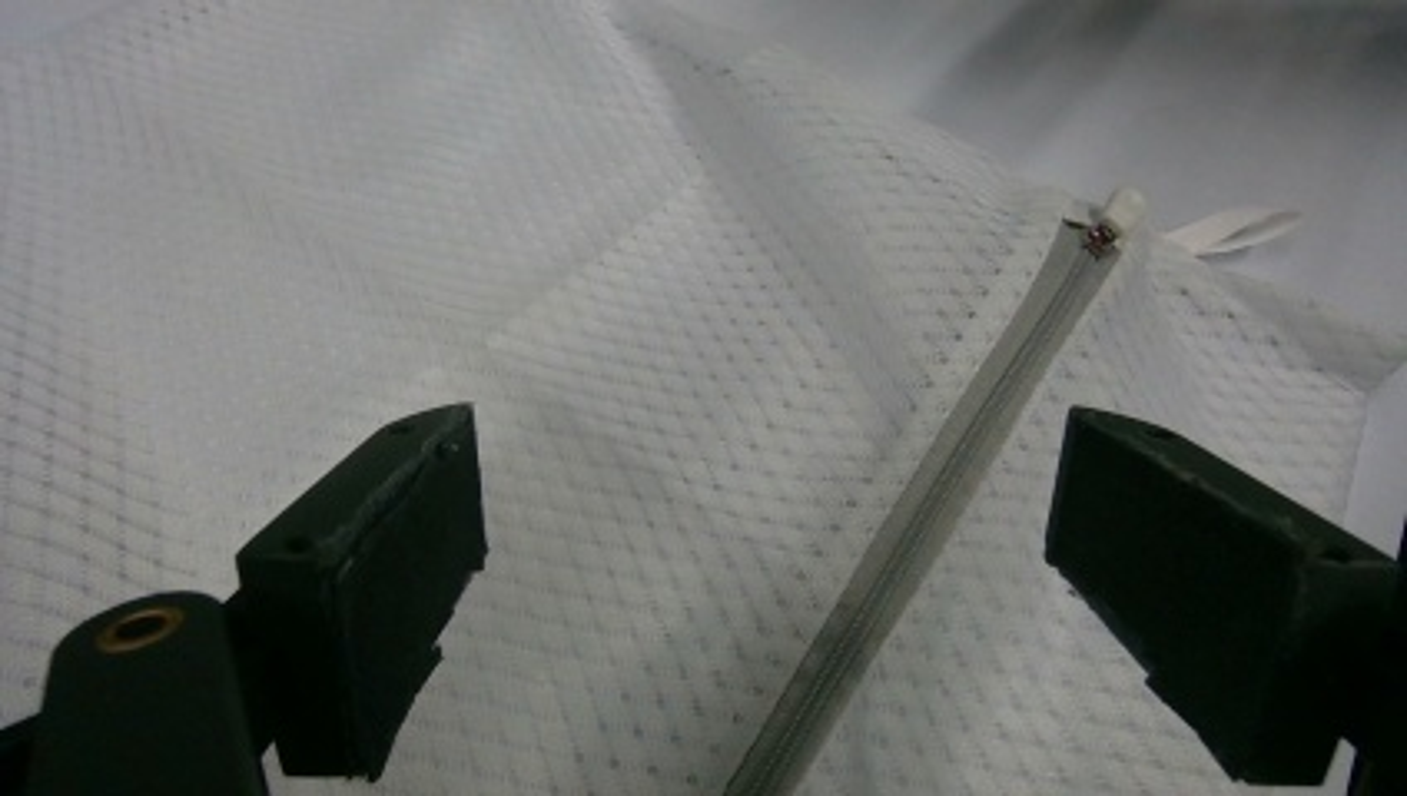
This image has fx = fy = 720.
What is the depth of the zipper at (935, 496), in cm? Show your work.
Real size ~ 1.4 cm
Edge pixels: (910, 482), (962, 512)
Apparent size = sqrt((962 - 910)**2 + (512 - 482)**2) = 60 px
Distance from the camera = focal length * real size / apparent size = 720 * 1.4 / 60 = 16.8 cm
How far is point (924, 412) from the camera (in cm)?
18.2
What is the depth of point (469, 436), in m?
0.09
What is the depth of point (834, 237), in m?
0.21
